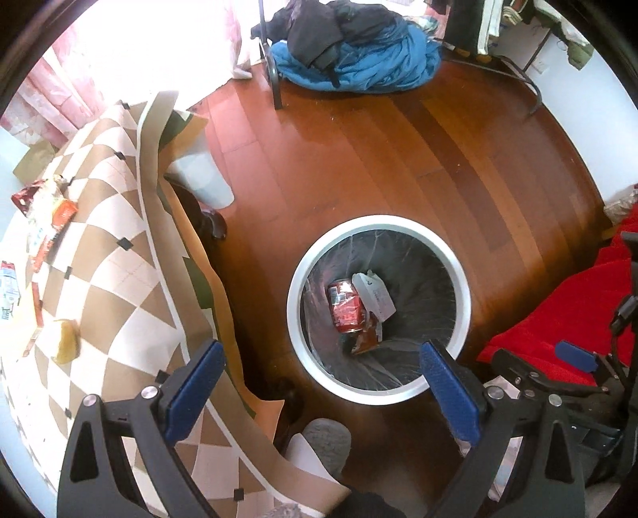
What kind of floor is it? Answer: Reddish-brown wood
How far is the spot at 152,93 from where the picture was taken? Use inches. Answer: Depth: 9.2 in.
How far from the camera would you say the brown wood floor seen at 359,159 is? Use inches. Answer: About 25.6 in.
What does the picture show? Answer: A gripper's jaws are near a white-rimmed bin holding a red can and other litter, beside a table with a checked cloth in a cluttered room.
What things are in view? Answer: Bin, can, checked tablecloth, food packets, clothes, curtain, red fabric, gripper
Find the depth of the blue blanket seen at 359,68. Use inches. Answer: Approximately 21.8 in.
